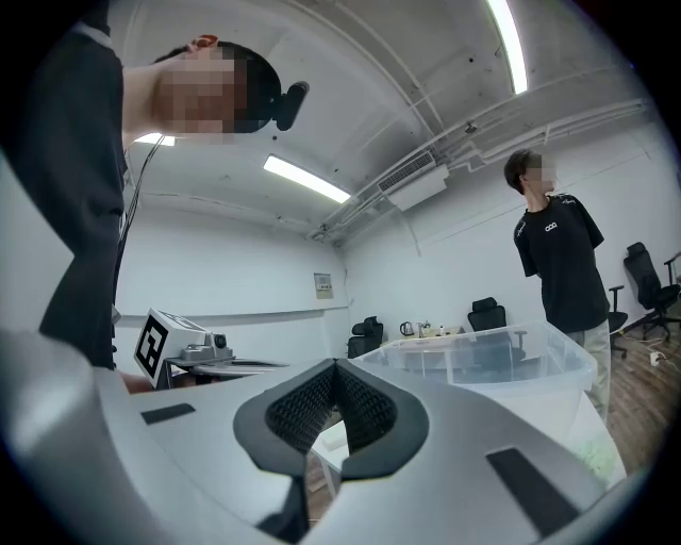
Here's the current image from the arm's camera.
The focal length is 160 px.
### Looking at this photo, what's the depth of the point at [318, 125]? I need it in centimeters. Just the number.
161

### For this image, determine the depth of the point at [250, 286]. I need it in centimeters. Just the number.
231

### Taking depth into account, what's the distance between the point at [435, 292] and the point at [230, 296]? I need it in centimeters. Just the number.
322

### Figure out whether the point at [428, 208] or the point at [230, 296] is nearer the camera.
point at [230, 296]

